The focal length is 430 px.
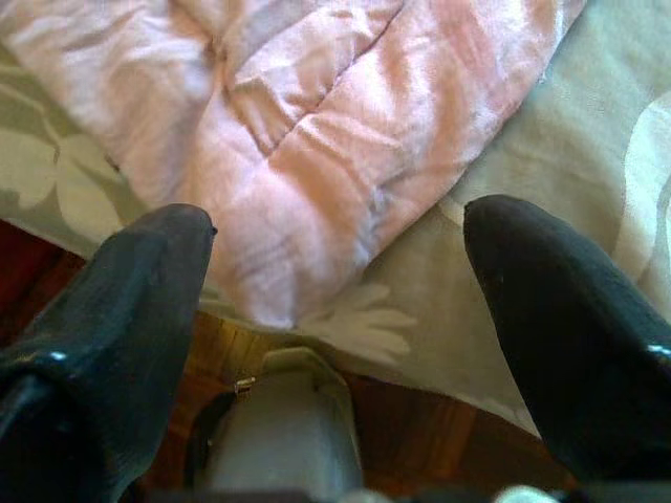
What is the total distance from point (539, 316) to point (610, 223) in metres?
0.055

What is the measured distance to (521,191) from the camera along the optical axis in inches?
4.37

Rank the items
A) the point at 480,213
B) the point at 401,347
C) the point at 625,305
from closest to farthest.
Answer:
the point at 625,305
the point at 480,213
the point at 401,347

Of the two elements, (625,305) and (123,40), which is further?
(123,40)

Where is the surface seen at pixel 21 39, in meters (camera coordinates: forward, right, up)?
(0.117, -0.088, 0.059)

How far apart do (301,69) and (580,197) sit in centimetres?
8.0

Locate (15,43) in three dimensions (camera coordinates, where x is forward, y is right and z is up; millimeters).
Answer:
(118, -90, 58)

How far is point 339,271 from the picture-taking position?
0.105 meters

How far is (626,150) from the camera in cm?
11.1

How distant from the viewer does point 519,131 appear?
0.112 m

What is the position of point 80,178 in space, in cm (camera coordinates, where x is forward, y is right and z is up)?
(15.2, -9.3, 2.6)

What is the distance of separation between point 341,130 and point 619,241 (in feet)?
0.256

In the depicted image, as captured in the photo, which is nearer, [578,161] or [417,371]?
[578,161]

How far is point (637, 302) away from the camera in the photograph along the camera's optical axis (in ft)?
0.195

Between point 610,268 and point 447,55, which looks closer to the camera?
point 610,268

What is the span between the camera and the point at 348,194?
0.104 m

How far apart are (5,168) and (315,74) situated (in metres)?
0.131

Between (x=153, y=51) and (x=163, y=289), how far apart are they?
7.9cm

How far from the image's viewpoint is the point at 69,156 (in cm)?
14.8

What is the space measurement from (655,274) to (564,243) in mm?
58

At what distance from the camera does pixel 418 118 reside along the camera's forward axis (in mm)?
105

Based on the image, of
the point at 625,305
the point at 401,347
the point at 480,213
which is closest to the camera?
the point at 625,305

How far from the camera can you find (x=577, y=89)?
0.112 meters
